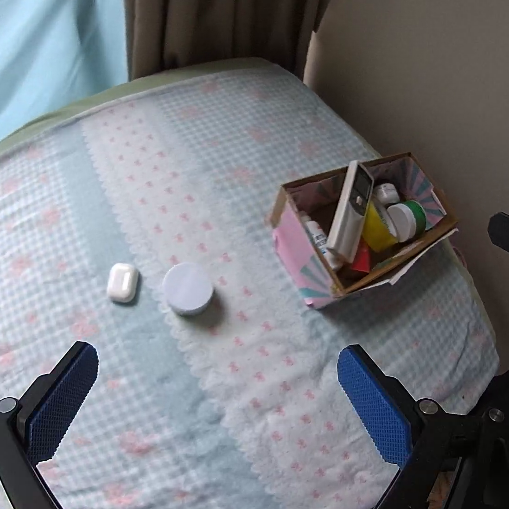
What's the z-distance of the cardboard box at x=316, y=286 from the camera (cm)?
38.8 centimeters
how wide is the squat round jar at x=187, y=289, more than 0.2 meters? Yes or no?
No
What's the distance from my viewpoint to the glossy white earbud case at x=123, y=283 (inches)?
15.9 inches
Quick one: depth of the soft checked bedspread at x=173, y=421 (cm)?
34.8 centimeters
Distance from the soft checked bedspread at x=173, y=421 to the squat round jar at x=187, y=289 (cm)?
18.8 centimeters
